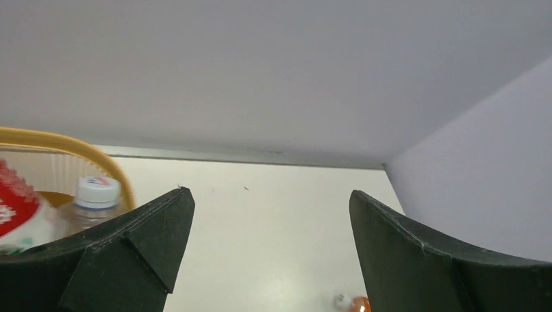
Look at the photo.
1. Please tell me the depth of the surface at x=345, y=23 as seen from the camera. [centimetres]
50.3 cm
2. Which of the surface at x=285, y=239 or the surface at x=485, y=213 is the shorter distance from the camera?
the surface at x=285, y=239
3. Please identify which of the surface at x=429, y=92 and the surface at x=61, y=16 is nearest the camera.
the surface at x=61, y=16
